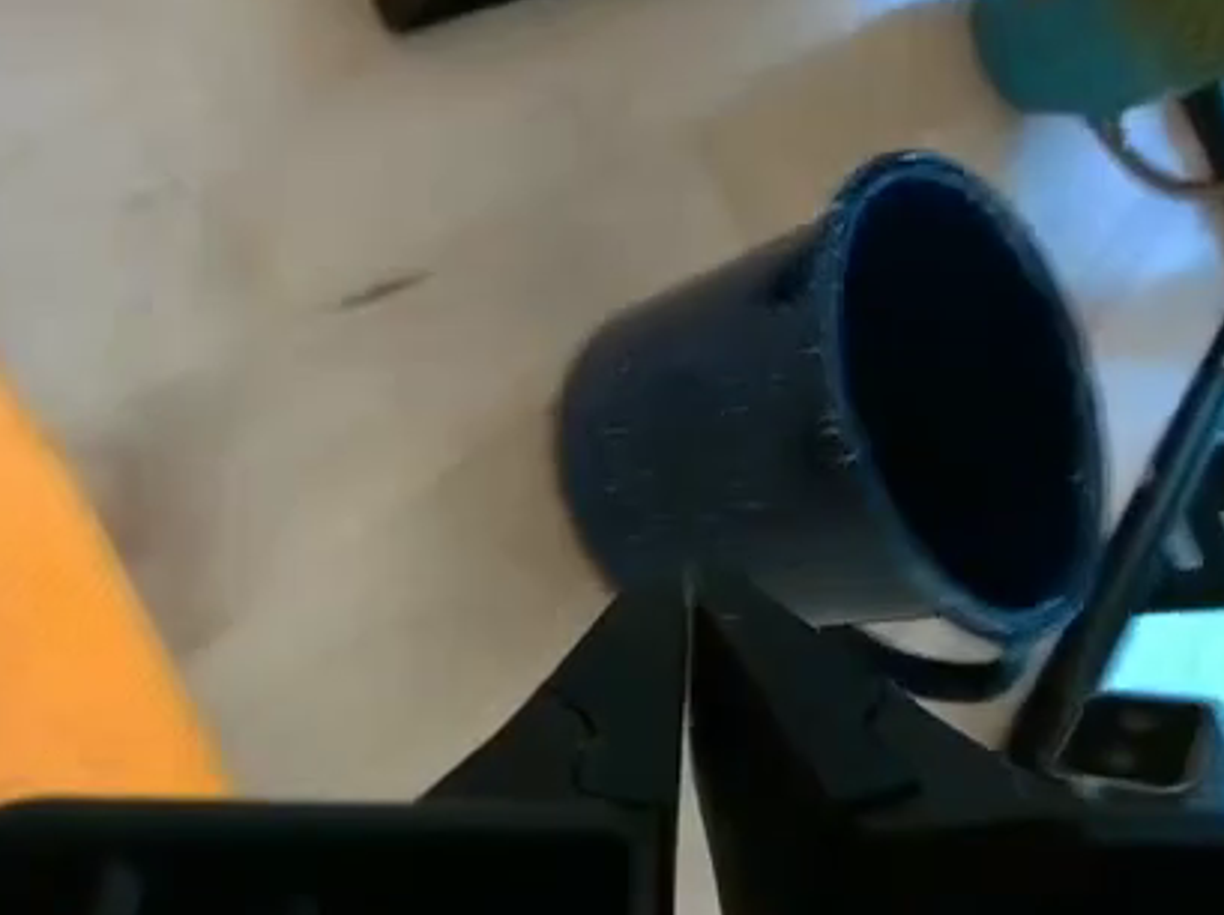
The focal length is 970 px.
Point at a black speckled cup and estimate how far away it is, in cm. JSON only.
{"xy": [833, 423], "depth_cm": 18.0}
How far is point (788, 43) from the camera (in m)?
0.342
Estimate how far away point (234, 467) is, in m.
0.194
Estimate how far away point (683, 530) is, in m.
0.217
